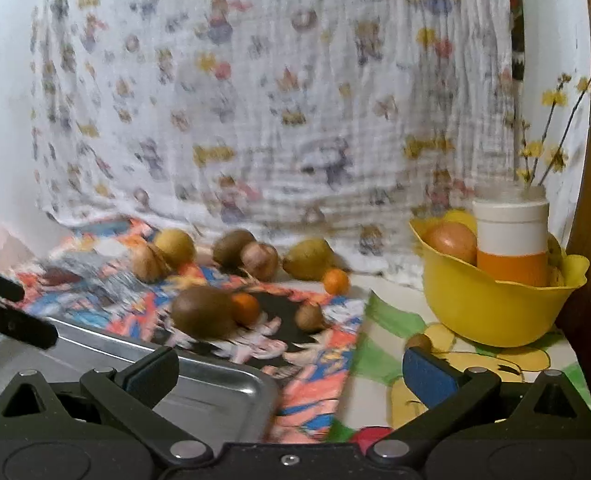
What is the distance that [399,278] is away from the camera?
1.506 ft

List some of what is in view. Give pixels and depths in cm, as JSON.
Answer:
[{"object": "white-and-orange jar", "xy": [512, 243], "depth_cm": 27.4}, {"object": "yellow bowl", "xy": [491, 304], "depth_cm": 27.9}, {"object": "big brown fruit", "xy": [203, 310], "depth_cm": 32.4}, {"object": "round fruit", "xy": [452, 242], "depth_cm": 34.2}, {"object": "empty grey metal tray", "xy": [213, 387], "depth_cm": 26.6}]

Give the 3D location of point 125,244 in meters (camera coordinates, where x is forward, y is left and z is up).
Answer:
(0.527, 0.280, -0.003)

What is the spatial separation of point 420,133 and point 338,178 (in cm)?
12.7

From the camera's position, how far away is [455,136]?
0.41 metres

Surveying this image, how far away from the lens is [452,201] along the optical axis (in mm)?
437

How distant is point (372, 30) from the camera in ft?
1.25

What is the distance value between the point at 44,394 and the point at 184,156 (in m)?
0.50

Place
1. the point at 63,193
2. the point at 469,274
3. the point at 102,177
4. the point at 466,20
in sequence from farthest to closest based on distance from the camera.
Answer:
1. the point at 63,193
2. the point at 102,177
3. the point at 466,20
4. the point at 469,274

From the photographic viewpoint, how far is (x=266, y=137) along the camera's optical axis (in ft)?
1.56

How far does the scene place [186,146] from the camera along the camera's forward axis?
1.682 ft

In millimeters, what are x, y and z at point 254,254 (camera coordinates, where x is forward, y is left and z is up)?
(439, 52, -19)

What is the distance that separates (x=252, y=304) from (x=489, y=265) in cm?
24.6

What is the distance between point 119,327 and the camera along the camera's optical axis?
33.4 cm

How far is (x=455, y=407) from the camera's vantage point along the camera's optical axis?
66 mm

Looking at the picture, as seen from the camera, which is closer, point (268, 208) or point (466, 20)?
point (466, 20)

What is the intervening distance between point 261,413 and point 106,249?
411mm

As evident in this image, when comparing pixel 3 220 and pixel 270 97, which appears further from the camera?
pixel 3 220
